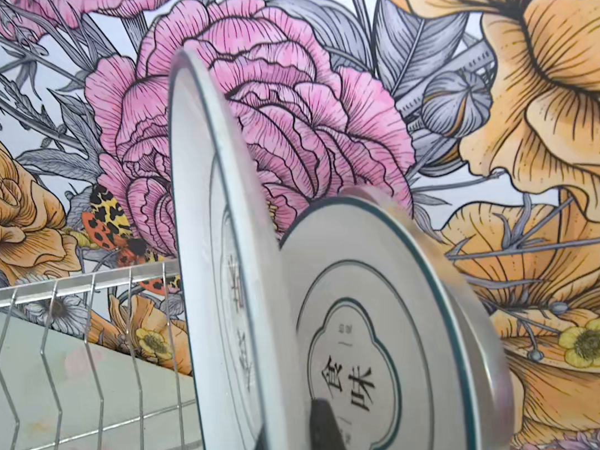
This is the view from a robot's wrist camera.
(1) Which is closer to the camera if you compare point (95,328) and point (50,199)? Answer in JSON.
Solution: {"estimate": "point (50,199)"}
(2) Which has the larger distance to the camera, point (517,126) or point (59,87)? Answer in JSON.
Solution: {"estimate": "point (59,87)"}
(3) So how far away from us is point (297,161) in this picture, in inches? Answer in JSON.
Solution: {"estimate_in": 13.7}
